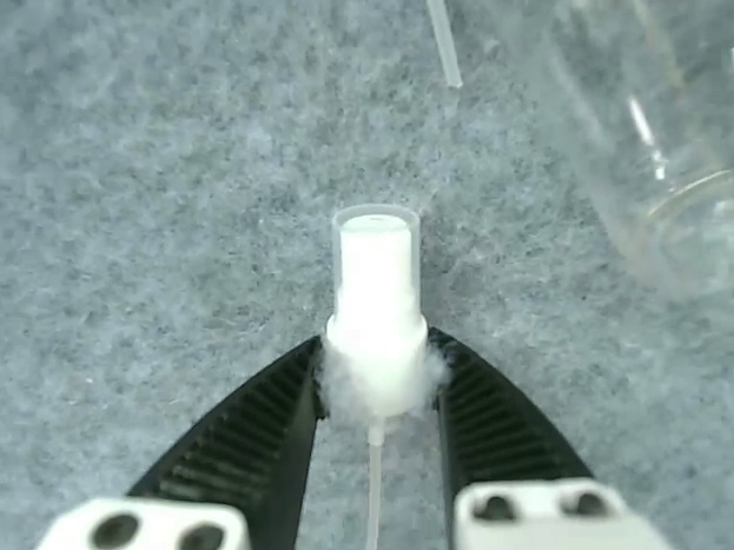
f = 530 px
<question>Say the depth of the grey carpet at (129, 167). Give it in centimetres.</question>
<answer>12.3</answer>
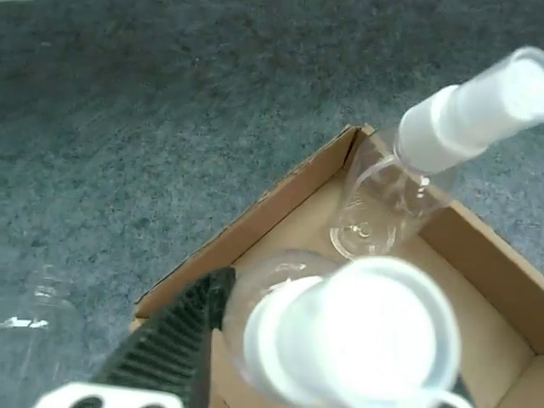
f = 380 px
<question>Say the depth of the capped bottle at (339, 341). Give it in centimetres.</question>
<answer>6.7</answer>
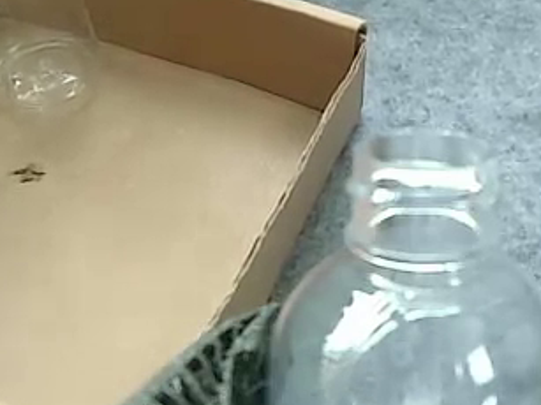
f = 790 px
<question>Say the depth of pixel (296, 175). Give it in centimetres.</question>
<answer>22.7</answer>
